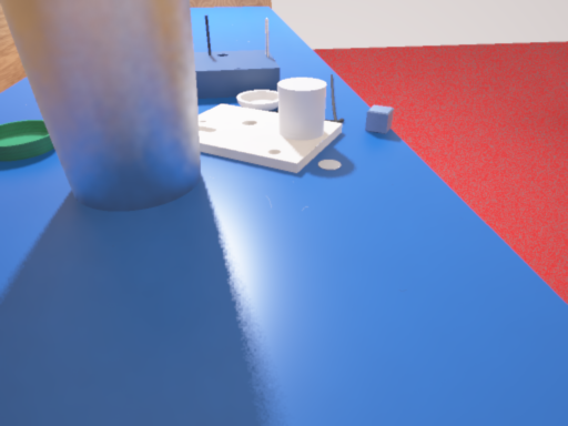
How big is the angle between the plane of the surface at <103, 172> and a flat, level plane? 86°.
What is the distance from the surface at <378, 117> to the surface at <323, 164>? 118 mm.
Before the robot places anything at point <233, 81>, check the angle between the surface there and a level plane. 90°.
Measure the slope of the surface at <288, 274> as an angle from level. 0°.
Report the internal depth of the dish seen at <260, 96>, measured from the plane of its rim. 11 mm.
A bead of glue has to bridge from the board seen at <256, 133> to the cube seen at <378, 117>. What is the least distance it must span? 29 mm.
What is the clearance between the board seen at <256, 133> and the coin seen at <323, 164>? 11 mm.
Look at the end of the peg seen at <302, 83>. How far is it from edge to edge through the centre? 52 mm.
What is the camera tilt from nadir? 58°.
